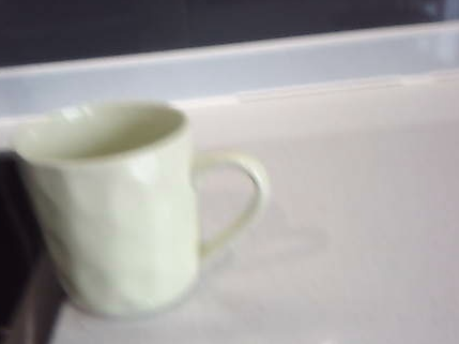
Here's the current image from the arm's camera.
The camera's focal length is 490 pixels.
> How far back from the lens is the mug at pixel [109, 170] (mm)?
Around 214 millimetres.
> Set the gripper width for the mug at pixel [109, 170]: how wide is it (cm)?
11.4 centimetres or so.
